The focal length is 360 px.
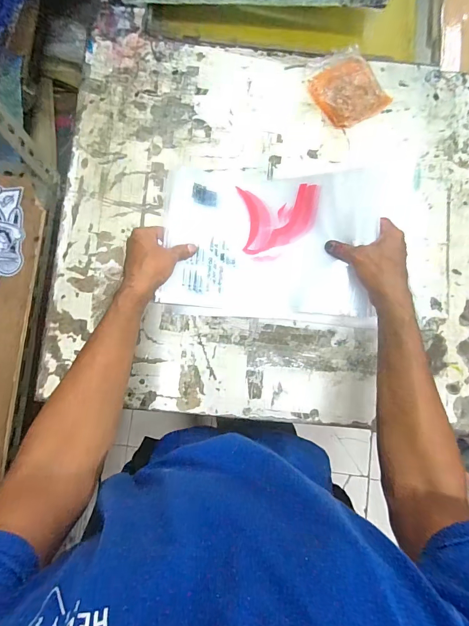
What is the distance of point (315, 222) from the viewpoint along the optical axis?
533 mm

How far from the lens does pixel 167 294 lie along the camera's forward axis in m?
0.539

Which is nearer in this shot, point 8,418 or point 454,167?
point 8,418

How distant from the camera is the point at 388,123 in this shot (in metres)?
0.635

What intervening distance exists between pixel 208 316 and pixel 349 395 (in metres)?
0.262

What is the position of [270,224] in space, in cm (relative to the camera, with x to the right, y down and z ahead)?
(5.3, -13.5, 55.5)

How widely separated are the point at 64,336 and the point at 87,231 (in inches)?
6.98

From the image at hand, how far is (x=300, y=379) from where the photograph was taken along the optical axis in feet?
1.902

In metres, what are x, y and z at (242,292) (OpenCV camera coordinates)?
(0.011, -0.031, 0.565)

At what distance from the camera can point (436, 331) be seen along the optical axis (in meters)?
0.599

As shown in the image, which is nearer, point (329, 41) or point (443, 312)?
point (443, 312)

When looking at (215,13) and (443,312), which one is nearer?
(443,312)

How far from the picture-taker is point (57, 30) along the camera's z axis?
94.8 centimetres

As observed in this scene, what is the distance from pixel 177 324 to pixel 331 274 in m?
0.251

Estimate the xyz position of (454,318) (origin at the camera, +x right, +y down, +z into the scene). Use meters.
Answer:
(0.359, 0.010, 0.600)

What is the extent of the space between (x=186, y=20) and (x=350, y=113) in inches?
15.16

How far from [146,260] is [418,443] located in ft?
1.267

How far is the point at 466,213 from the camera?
2.049 feet

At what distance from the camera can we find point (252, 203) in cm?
55.7

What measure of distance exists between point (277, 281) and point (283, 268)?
0.070 ft

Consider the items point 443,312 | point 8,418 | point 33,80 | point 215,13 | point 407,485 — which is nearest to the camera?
point 407,485

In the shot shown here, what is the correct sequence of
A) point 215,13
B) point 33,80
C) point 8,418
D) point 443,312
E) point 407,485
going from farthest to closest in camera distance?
point 33,80
point 215,13
point 443,312
point 8,418
point 407,485

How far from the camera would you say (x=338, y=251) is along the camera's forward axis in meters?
0.505
